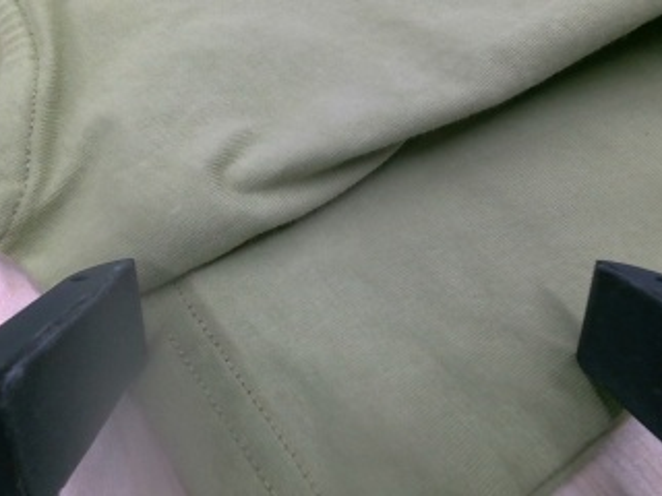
pixel (x=569, y=94) behind pixel (x=286, y=236) (depth) ... 3.1 centimeters
pixel (x=87, y=158) behind pixel (x=638, y=393) (depth) ... 2.8 centimeters
camera-to-pixel (x=483, y=286) distance ... 9.9 centimeters
estimated depth of pixel (x=214, y=308) ... 9.4 centimeters
pixel (x=135, y=189) observed depth ... 9.9 centimeters
